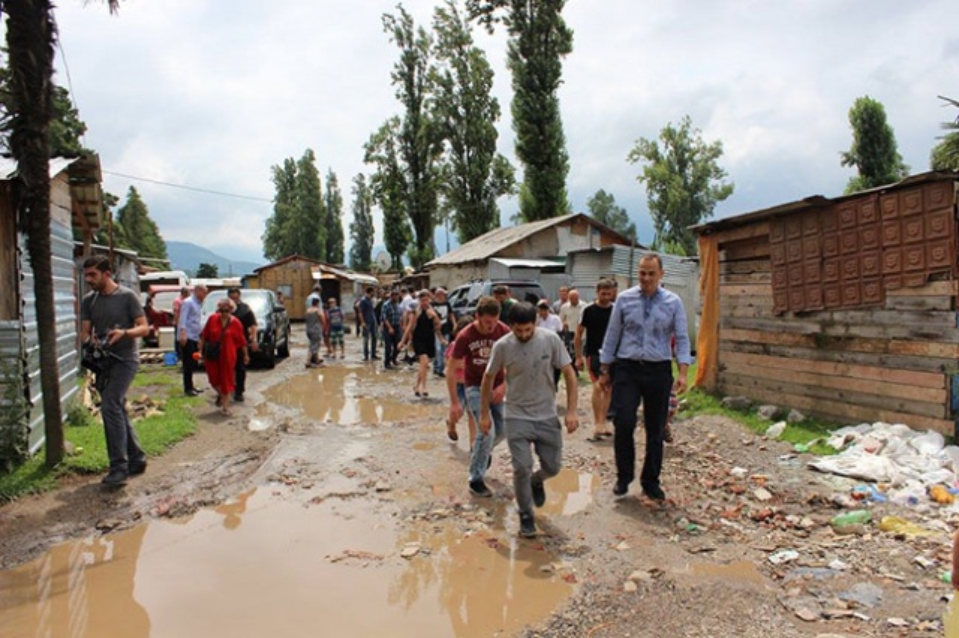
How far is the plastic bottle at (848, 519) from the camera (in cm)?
503.1
